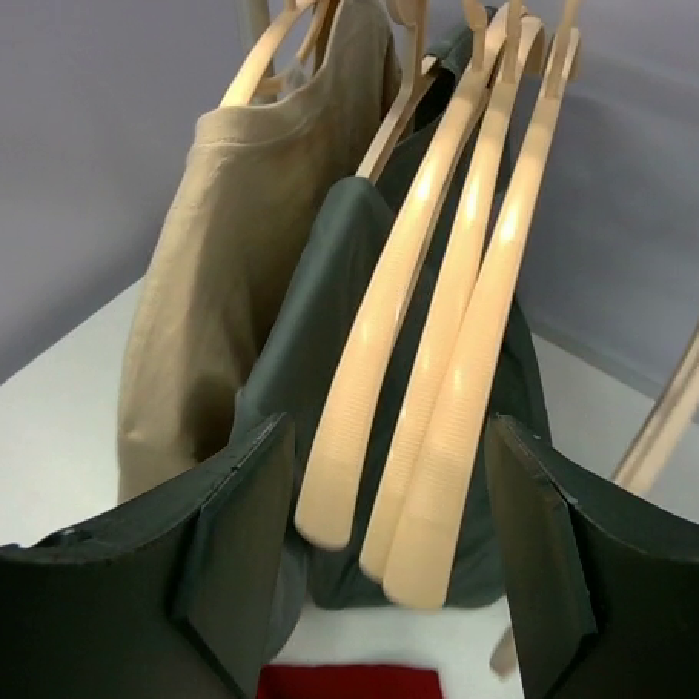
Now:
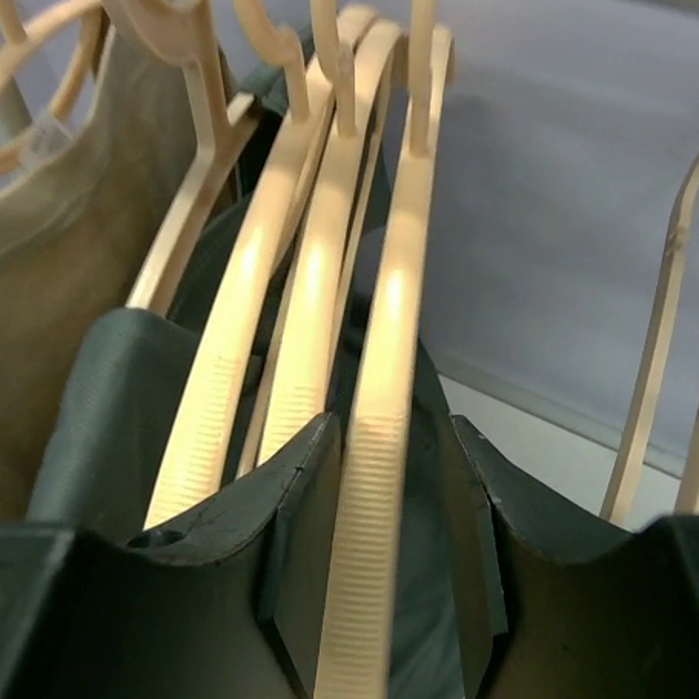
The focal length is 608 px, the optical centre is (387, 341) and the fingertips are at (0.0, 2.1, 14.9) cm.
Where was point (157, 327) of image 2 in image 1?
[372, 192]
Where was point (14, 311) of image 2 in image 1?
[268, 184]
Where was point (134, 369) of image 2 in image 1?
[357, 215]
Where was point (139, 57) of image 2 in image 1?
[349, 29]
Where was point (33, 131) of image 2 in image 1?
[288, 70]
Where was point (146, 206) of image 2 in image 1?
[333, 140]
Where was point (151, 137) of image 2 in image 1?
[344, 91]
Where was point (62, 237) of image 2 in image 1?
[295, 144]
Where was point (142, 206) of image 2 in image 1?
[331, 140]
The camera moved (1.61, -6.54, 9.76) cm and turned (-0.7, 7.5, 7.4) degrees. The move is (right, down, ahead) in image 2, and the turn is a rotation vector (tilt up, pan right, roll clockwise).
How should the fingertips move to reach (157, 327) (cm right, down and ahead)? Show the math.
Match in image 1: (372, 192)
Lens distortion: small
With the camera's turn undone = (372, 192) rotated by (0.7, -7.5, -7.4) degrees = (272, 190)
Shift in y = 190 - 327 = -137 px
Pixels from centre = 190 - 341 = -151 px
Depth = (focal length * move down - pixels from centre * move ahead) / shift = (608 * (-6.54) - (-151) * 9.76) / (-137) = (-3976.32 - (-1473.76)) / (-137) = -2502.56 / (-137) = 18.3 cm
Right of the camera = (x - centre x) * depth / focal length = (157 - 387) * 18.3 / 608 = -6.9 cm
Down from the camera = (y - centre y) * depth / focal length = (327 - 341) * 18.3 / 608 = -0.4 cm
From the fingertips = (right, down, depth) - fingertips = (-6.9, -0.4, 18.3) - (0.0, 2.1, 14.9) = (-6.9, -2.5, 3.4) cm
Between the fingers? no
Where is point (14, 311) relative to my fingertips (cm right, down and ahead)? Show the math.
Match in image 1: (268, 184)
Lens distortion: small
With the camera's turn undone = (268, 184) rotated by (0.7, -7.5, -7.4) degrees = (162, 193)
Shift in x = 162 - 14 = 148 px
Pixels from centre = 162 - 387 = -225 px
Depth = (focal length * move right - pixels from centre * move ahead) / shift = (608 * 1.61 - (-225) * 9.76) / 148 = (978.88 - (-2196)) / 148 = 3174.88 / 148 = 21.5 cm
Right of the camera ≈ -13.4 cm
Down from the camera ≈ -1.1 cm
From the fingertips = (right, down, depth) - fingertips = (-13.4, -1.1, 21.5) - (0.0, 2.1, 14.9) = (-13.4, -3.2, 6.6) cm
Between the fingers? no
